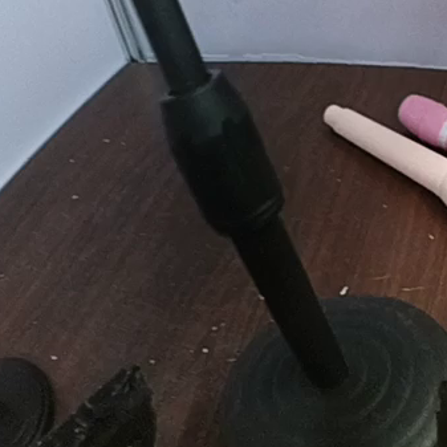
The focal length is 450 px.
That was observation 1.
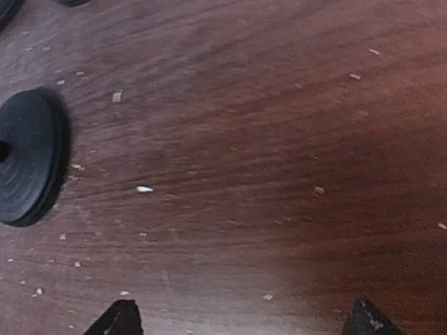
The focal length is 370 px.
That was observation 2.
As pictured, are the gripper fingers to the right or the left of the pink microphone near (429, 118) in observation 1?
left
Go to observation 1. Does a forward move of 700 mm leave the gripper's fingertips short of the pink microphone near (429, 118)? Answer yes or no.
no
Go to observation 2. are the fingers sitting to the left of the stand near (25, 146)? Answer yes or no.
no
